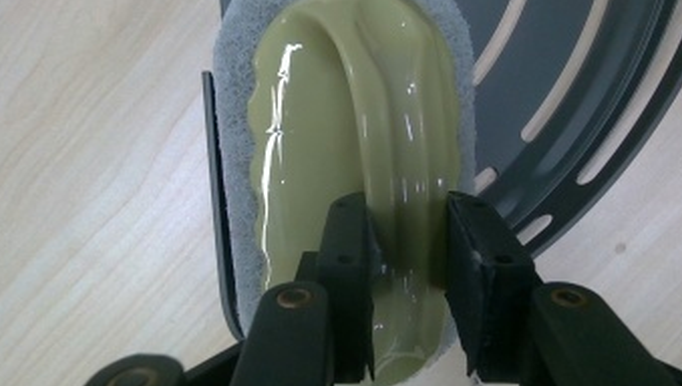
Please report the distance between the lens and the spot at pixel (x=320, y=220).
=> approximately 4.5 in
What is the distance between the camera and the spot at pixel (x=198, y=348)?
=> approximately 9.1 in
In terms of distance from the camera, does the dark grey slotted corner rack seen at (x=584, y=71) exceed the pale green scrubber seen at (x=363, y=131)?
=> yes
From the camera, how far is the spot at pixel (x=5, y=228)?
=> approximately 8.6 in
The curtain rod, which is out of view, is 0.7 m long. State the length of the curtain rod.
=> 0.7 m
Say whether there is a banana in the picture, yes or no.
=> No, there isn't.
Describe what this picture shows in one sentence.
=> A black two-fingered gripper is at the handle of a pale green scrubber with a grey sponge pad, which sits by a dark grey slotted rack on a light wood-grain surface.
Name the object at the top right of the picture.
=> A dark grey slotted rack
